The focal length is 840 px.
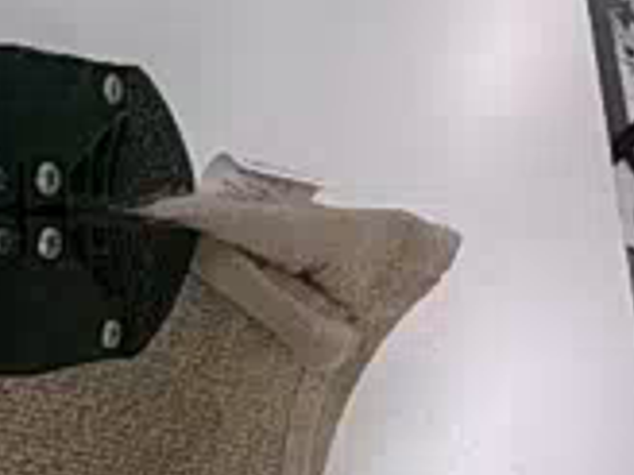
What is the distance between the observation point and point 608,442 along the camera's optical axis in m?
0.386

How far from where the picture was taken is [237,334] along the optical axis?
1.032 feet

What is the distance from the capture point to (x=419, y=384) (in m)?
0.360

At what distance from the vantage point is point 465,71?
1.727 feet

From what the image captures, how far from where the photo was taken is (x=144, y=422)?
28.4 cm

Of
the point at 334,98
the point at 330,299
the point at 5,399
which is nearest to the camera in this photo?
the point at 5,399

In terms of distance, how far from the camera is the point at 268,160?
403mm

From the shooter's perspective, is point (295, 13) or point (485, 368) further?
point (295, 13)

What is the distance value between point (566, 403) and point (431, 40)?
0.253 metres

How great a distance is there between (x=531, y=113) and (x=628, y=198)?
181.2 centimetres

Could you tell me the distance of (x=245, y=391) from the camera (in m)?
0.306

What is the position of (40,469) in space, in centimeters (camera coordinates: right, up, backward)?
(-7.8, -6.7, -26.4)

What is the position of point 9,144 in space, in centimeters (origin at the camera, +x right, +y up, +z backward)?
(-5.8, 1.8, -17.4)

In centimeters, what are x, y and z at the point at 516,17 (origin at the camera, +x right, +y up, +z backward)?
(14.8, 16.4, -60.5)

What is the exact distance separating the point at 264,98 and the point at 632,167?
6.880 feet

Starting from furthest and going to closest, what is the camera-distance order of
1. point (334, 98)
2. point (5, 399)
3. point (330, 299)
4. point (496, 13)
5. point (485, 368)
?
point (496, 13)
point (334, 98)
point (485, 368)
point (330, 299)
point (5, 399)

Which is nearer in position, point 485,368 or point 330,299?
point 330,299

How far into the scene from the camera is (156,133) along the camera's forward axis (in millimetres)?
214

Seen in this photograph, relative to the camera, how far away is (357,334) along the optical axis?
33.4cm

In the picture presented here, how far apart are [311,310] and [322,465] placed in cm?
5.5

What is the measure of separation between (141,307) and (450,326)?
0.692 ft

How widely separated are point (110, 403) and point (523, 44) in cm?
41.5

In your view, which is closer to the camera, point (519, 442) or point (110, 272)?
point (110, 272)
